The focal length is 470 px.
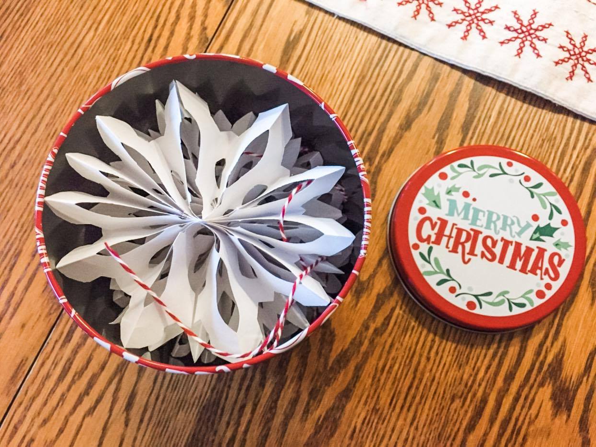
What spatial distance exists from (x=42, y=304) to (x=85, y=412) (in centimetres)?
8

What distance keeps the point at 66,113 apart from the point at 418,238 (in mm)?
276

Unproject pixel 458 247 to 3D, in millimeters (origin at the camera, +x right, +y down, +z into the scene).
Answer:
(115, 17, 336)

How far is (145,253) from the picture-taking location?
236mm

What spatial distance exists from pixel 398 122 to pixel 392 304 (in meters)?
0.14

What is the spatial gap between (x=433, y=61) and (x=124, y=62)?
0.24m

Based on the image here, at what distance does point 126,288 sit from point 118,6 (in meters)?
0.24

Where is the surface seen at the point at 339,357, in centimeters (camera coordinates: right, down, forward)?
(3, 9, 33)

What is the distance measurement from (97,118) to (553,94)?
0.33 m

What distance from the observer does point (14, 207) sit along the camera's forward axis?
13.2 inches

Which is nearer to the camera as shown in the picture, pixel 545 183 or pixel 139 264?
pixel 139 264

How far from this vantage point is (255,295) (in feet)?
0.80

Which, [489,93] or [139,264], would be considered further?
[489,93]

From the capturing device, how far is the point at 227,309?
259 mm

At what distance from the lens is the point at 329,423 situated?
1.06 feet

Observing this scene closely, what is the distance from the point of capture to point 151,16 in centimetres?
36

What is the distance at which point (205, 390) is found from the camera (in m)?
0.32

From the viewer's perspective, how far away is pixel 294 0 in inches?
14.5

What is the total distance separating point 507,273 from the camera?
0.34m

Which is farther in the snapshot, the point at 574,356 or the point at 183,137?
the point at 574,356

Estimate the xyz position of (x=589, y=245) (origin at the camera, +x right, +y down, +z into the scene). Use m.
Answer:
(0.22, 0.02, 0.35)
